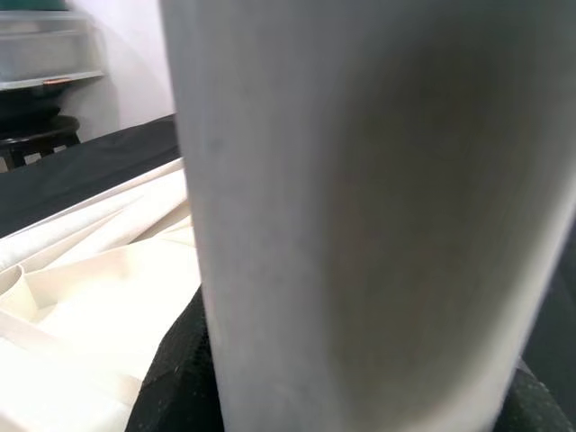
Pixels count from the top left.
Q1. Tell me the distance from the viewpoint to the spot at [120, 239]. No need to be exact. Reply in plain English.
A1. The z-distance from the camera to the spot at [120, 239] is 12 inches.

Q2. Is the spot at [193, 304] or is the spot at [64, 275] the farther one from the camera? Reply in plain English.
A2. Depth comparison of the spot at [193, 304] and the spot at [64, 275]: the farther is the spot at [64, 275].

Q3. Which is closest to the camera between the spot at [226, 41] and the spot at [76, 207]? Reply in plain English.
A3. Of the spot at [226, 41] and the spot at [76, 207], the camera is closer to the spot at [226, 41].

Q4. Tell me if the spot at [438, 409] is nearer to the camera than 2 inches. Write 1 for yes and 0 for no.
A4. 0

